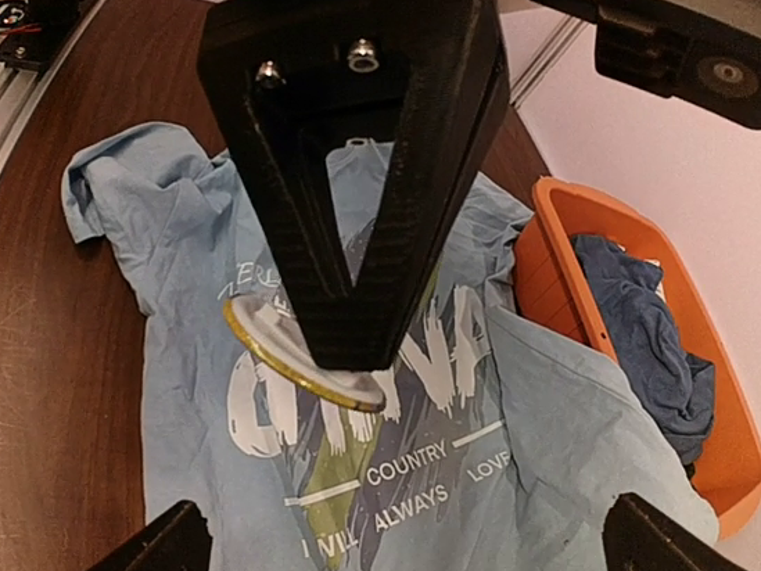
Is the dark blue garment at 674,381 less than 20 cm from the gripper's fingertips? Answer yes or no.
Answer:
no
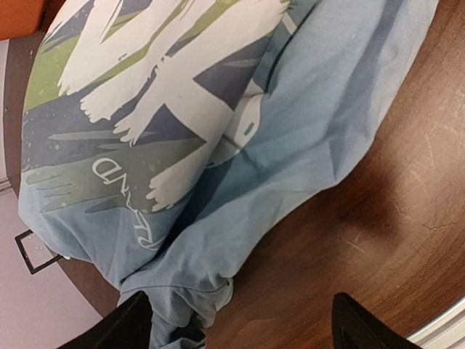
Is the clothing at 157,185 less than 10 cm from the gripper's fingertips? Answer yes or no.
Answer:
yes
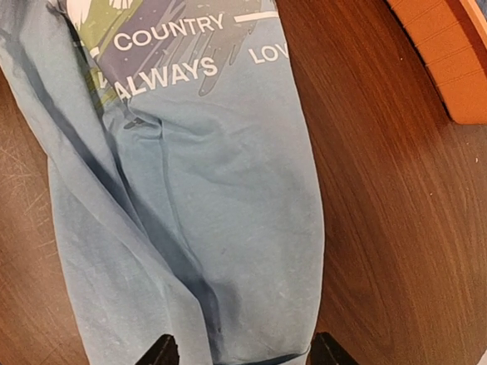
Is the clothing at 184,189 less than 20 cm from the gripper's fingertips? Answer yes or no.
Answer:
yes
